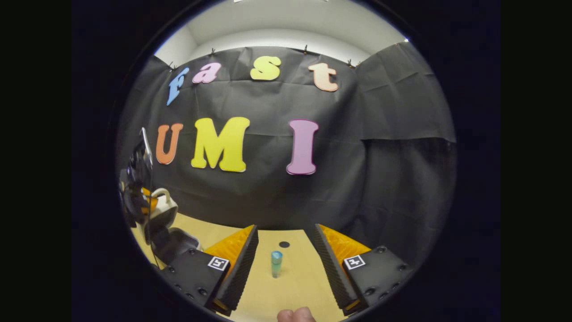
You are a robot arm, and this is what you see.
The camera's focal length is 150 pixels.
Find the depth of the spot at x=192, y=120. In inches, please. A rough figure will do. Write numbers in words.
twenty-eight inches
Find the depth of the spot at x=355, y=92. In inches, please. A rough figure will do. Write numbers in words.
thirty-one inches
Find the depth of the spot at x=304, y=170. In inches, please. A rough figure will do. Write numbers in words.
thirty-one inches
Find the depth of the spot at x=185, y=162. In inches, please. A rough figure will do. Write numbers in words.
twenty-nine inches
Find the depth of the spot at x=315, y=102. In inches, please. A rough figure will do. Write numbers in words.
thirty inches
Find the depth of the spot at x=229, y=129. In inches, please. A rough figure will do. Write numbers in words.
twenty-nine inches
